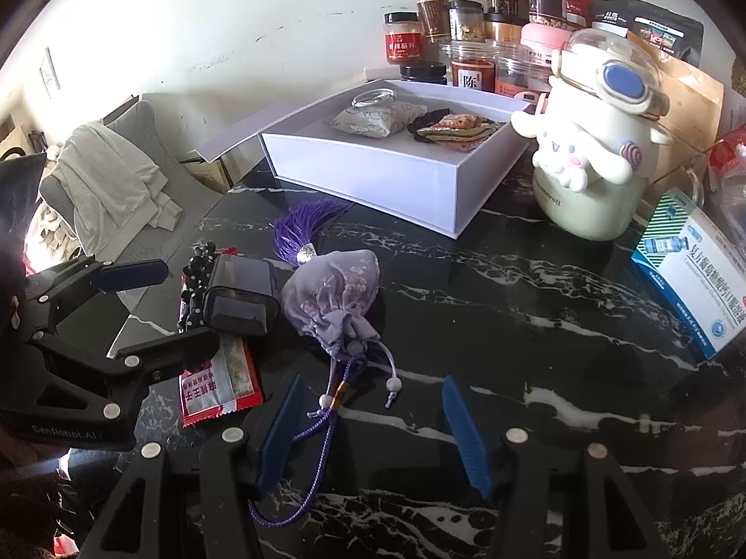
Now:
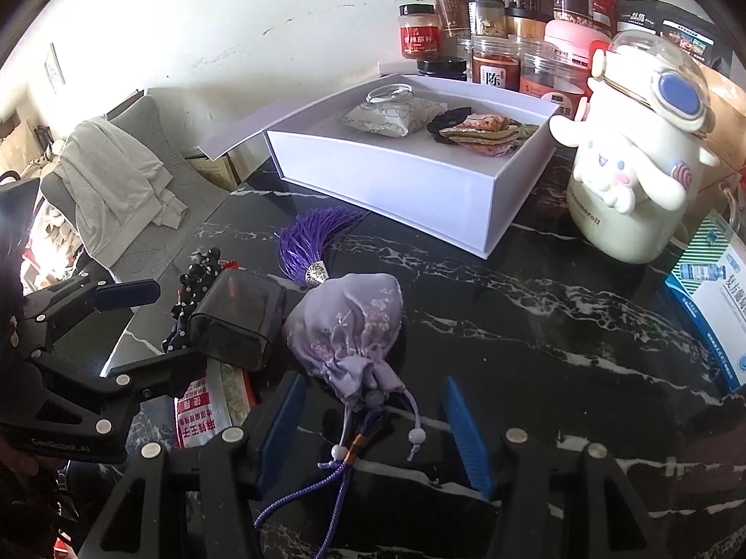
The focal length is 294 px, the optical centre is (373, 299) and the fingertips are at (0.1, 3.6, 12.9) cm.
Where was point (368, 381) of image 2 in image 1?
[348, 330]
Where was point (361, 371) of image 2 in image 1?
[341, 321]
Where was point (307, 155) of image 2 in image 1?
[298, 155]
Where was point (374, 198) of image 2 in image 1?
[359, 191]
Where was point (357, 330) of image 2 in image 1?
[339, 291]
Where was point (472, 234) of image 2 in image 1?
[443, 217]
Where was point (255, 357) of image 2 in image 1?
[258, 323]
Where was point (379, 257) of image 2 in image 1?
[362, 240]
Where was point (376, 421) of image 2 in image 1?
[357, 368]
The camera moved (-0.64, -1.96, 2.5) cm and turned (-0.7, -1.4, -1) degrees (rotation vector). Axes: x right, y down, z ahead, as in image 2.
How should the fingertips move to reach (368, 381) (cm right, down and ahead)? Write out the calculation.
In image 1: (348, 330)
Lens distortion: small
Corrected for the turn = (348, 330) rotated by (0.7, 1.4, 1) degrees = (355, 326)
Parallax in y = 326 - 381 = -55 px
Pixels from centre = 326 - 299 = 27 px
Depth = (focal length × move down - pixels from centre × move ahead) / parallax = (294 × (-1.96) - 27 × 2.5) / (-55) = (-576.24 - 67.5) / (-55) = -643.74 / (-55) = 11.7 cm
Right of the camera = (x - centre x) × depth / focal length = (368 - 373) × 11.7 / 294 = -0.2 cm
Down from the camera = (y - centre y) × depth / focal length = (381 - 299) × 11.7 / 294 = 3.3 cm
Offset = (right, down, depth) - fingertips = (-0.2, 3.3, 11.7) - (0.1, 3.6, 12.9) = (-0.3, -0.3, -1.2) cm
Is that point where the fingertips would close? yes
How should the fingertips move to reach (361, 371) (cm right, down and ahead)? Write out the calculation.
In image 1: (341, 321)
Lens distortion: small
Corrected for the turn = (341, 321) rotated by (0.7, 1.4, 1) degrees = (348, 317)
Parallax in y = 317 - 371 = -54 px
Pixels from centre = 317 - 299 = 18 px
Depth = (focal length × move down - pixels from centre × move ahead) / parallax = (294 × (-1.96) - 18 × 2.5) / (-54) = (-576.24 - 45) / (-54) = -621.24 / (-54) = 11.5 cm
Right of the camera = (x - centre x) × depth / focal length = (361 - 373) × 11.5 / 294 = -0.5 cm
Down from the camera = (y - centre y) × depth / focal length = (371 - 299) × 11.5 / 294 = 2.8 cm
Offset = (right, down, depth) - fingertips = (-0.5, 2.8, 11.5) - (0.1, 3.6, 12.9) = (-0.6, -0.8, -1.4) cm
Is that point where the fingertips would close? maybe
